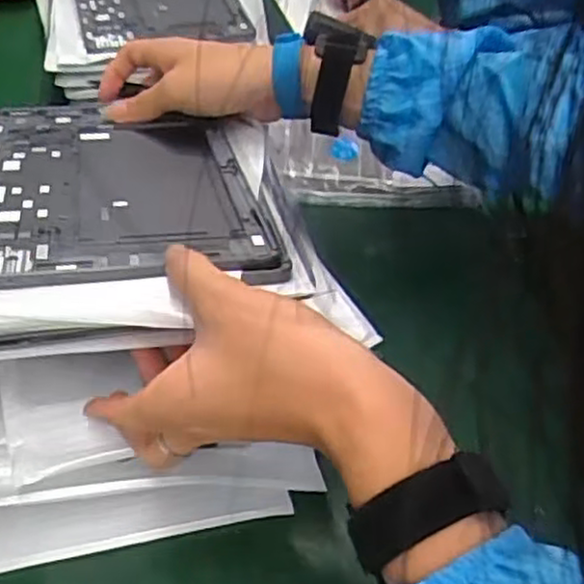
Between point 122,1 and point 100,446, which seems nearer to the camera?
point 100,446

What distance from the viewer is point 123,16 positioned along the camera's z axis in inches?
27.03

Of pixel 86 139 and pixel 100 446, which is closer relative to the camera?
pixel 100 446

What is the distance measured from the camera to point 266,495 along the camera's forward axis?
1.376ft

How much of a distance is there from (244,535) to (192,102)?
29.3cm

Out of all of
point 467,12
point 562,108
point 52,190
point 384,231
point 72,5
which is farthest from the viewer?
point 467,12

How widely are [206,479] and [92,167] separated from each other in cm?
21.9

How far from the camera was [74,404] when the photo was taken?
1.343 ft

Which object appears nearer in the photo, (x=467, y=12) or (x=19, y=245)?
(x=19, y=245)

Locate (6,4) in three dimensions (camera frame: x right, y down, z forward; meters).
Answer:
(-0.315, -0.316, 0.792)

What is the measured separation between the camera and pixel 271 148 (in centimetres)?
64.1

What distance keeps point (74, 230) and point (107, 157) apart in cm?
11.3

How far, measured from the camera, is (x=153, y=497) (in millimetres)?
405

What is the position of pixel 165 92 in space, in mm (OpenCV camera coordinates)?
(-90, -140, 511)

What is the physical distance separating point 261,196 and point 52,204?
127mm

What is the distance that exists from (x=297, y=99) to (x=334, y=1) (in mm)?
338

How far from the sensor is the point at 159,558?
405 mm

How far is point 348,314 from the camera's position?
45.5cm

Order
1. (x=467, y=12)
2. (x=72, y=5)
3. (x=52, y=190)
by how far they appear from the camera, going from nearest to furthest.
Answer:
1. (x=52, y=190)
2. (x=72, y=5)
3. (x=467, y=12)

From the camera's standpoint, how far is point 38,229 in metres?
0.397

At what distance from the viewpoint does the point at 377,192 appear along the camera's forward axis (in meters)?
0.619

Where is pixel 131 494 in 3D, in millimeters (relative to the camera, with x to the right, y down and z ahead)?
(-91, 115, 401)

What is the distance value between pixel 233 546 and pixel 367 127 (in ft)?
0.958
